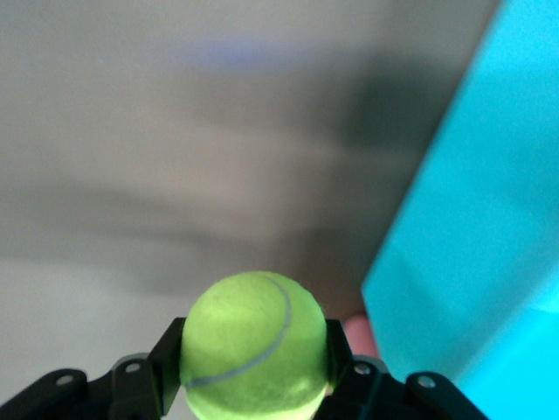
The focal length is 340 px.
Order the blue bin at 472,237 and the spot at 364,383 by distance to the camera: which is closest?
spot at 364,383
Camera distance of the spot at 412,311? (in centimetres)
17.3
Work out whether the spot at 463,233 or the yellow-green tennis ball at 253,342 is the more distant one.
spot at 463,233
